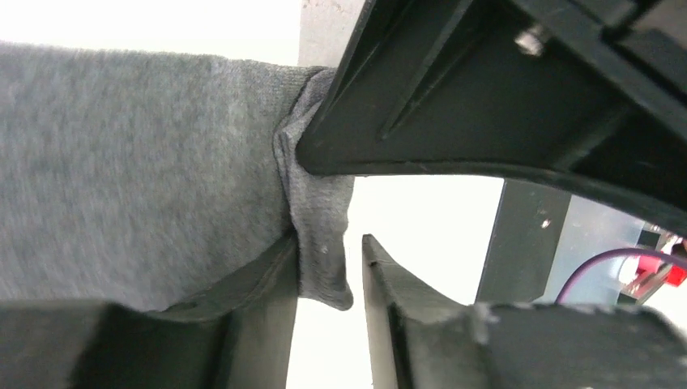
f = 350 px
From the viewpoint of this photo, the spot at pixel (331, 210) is 14cm away.
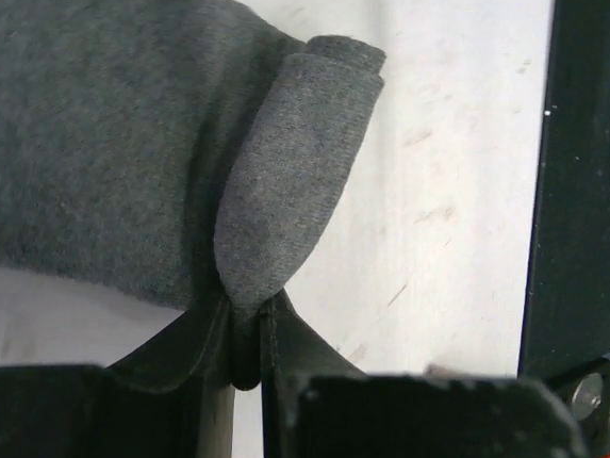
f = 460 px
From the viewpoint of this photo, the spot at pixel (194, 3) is 12cm away.
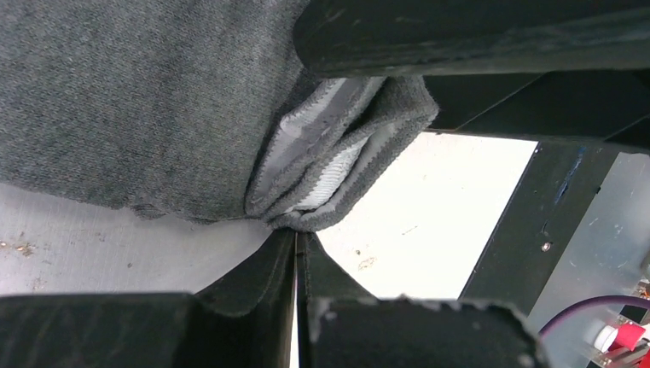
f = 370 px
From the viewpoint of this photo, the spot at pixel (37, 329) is 3cm away.
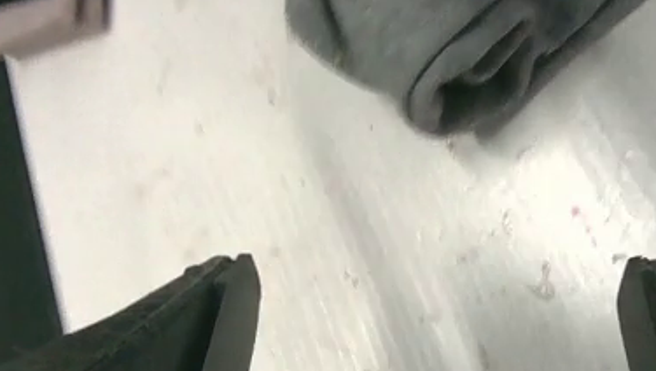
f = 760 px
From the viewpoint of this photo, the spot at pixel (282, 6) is 25cm away.
